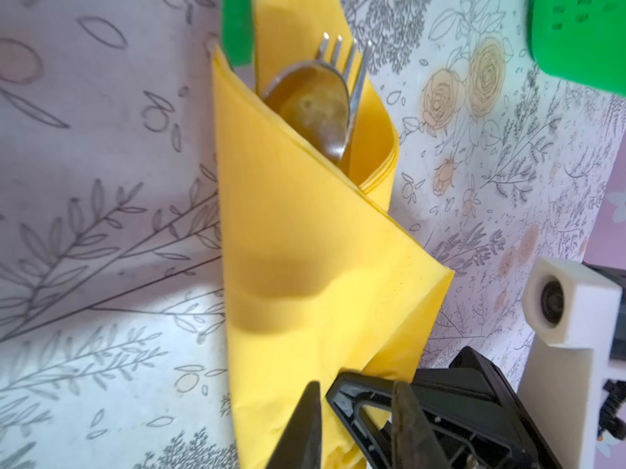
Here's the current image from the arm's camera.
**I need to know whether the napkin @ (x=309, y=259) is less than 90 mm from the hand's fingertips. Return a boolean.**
true

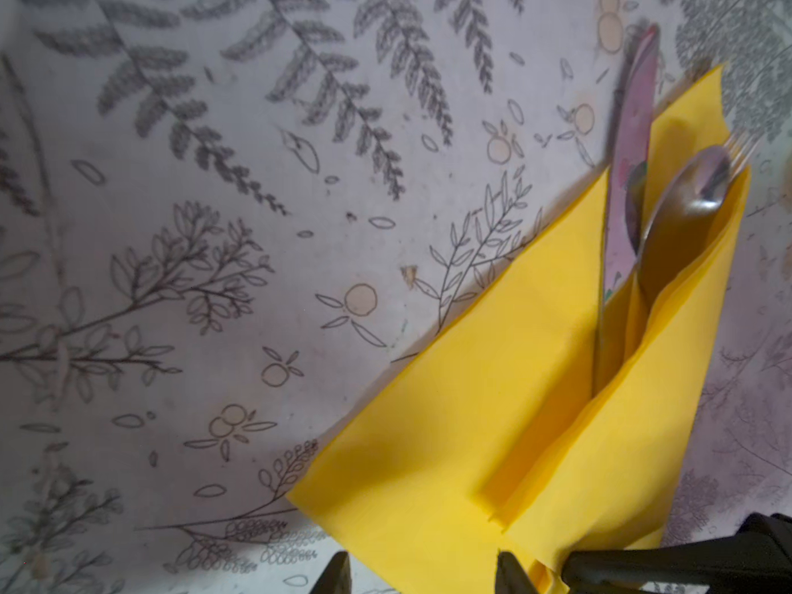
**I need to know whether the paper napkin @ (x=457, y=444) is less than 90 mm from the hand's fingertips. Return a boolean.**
true

